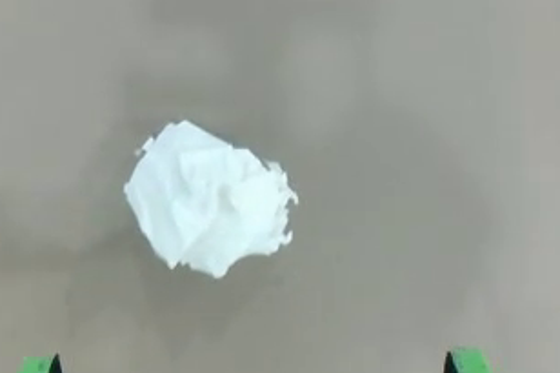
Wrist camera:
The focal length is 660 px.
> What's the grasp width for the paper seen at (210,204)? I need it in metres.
Close to 0.055 metres.
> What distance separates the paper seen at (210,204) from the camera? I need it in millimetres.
About 199 millimetres.
